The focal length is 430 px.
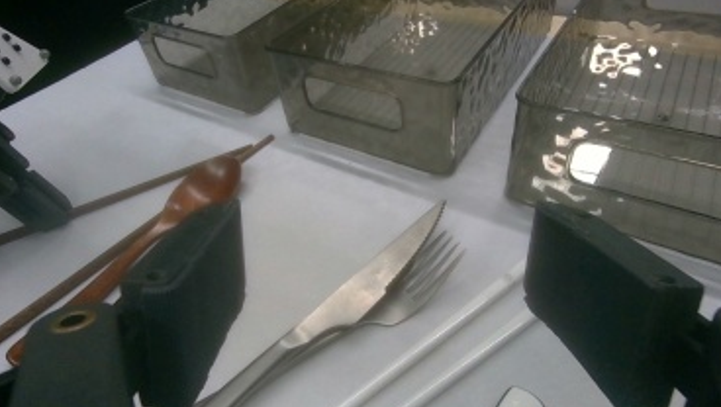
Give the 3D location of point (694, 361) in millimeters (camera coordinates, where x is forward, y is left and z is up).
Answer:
(67, -51, -24)

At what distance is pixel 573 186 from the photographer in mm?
248

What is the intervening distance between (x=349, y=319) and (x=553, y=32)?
0.384 metres

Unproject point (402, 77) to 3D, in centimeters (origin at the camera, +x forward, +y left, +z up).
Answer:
(26.0, -2.6, 7.7)

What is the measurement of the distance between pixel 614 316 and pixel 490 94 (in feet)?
0.883

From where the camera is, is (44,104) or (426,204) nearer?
(426,204)

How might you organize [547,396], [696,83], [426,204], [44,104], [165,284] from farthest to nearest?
[44,104] > [696,83] > [426,204] > [547,396] > [165,284]

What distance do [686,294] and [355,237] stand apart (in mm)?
216

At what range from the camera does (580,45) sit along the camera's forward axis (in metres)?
0.371

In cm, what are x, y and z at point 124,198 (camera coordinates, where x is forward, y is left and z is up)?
(32.6, 18.5, 0.4)

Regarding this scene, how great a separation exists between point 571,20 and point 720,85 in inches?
6.30

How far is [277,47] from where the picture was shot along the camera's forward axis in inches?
12.55

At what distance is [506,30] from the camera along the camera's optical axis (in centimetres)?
30.0

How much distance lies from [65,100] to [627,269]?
54.0cm

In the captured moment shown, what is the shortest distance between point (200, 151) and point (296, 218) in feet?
0.416

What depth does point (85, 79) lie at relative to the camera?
0.481 m

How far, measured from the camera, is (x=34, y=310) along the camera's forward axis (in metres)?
0.260

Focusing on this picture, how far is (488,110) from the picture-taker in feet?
1.088

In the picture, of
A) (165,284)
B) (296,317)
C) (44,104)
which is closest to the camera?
(165,284)

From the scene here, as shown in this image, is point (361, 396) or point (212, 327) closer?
point (212, 327)

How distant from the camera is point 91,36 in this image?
63.6 centimetres

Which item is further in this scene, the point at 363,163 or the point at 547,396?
the point at 363,163

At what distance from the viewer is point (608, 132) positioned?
21.4cm
